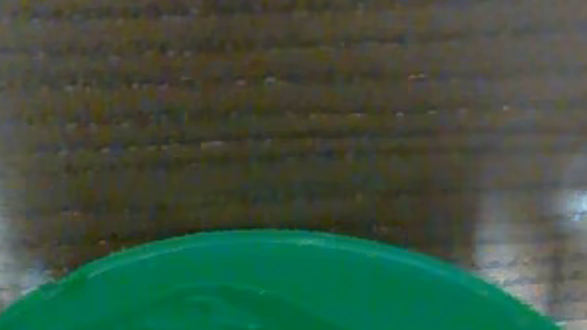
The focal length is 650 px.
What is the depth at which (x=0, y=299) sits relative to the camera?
87mm

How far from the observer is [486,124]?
0.275ft

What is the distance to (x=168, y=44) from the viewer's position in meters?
0.076

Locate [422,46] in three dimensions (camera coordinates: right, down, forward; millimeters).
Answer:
(15, -14, 79)

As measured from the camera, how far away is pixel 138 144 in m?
0.080

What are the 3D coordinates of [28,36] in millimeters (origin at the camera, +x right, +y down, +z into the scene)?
(-30, -14, 74)

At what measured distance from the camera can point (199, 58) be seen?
0.077 metres

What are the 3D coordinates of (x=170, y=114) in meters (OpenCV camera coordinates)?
(-0.015, -0.006, 0.079)

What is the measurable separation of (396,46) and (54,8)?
3.9 centimetres

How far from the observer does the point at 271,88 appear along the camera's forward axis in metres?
0.079

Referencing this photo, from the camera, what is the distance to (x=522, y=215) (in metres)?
0.090

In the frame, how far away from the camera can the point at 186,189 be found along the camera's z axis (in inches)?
3.28

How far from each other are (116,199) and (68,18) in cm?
2.3

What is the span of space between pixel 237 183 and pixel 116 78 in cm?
2.0

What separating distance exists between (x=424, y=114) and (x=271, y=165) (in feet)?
0.067

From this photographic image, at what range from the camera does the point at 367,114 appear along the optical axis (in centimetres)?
8.2

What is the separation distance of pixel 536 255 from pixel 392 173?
0.026 metres
